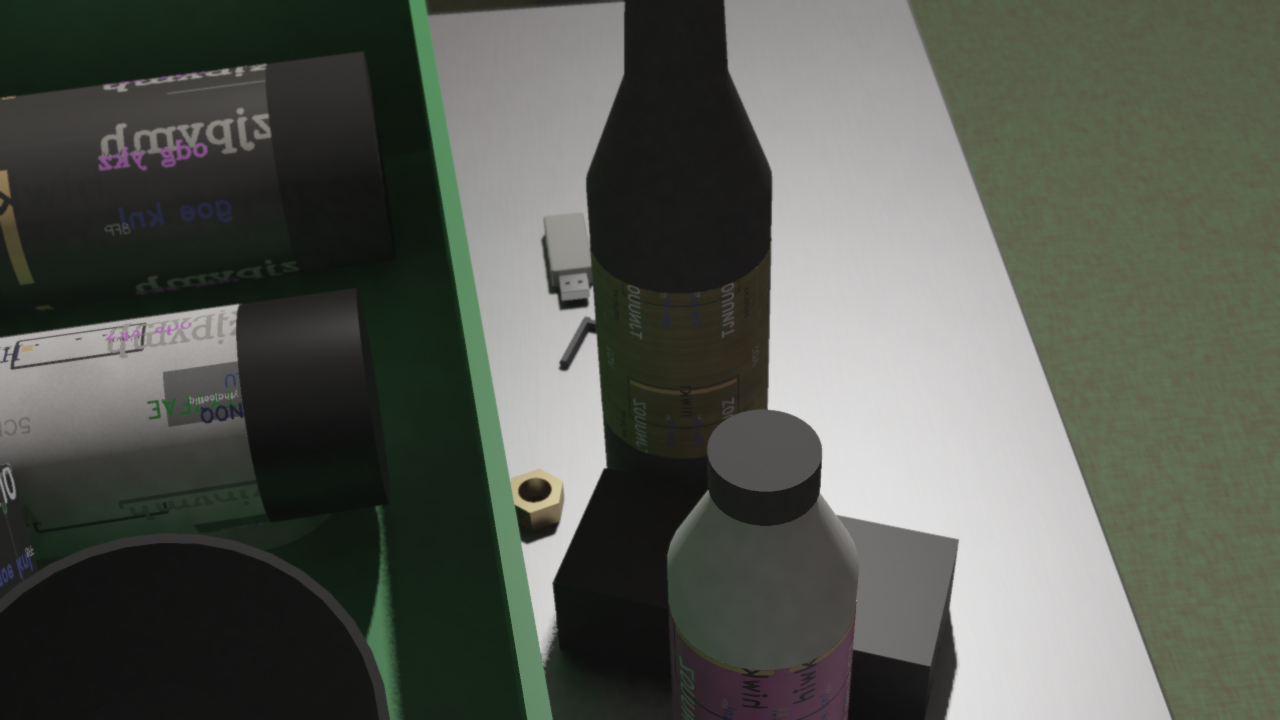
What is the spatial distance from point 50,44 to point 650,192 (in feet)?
1.109

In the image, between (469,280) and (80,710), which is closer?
(80,710)

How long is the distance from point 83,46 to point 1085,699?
0.488 m

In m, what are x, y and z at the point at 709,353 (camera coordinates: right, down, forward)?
(0.023, -0.002, 0.550)

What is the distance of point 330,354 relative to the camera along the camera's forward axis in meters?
0.547

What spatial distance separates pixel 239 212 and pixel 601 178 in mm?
203

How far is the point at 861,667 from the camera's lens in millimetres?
529

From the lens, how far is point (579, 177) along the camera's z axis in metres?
0.773

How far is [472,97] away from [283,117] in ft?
0.570

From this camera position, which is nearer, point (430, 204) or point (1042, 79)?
point (430, 204)

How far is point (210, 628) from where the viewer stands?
0.499m

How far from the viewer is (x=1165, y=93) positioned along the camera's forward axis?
1967mm

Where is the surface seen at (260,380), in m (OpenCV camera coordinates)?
(-0.123, 0.007, 0.542)

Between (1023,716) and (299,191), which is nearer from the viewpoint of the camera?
(1023,716)

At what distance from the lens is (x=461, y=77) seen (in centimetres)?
83.9

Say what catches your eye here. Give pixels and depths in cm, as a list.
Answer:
- plug (569, 254): 71.6 cm
- bottle (762, 582): 44.2 cm

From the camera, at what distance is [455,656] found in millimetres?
568

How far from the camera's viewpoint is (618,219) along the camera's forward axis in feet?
1.709
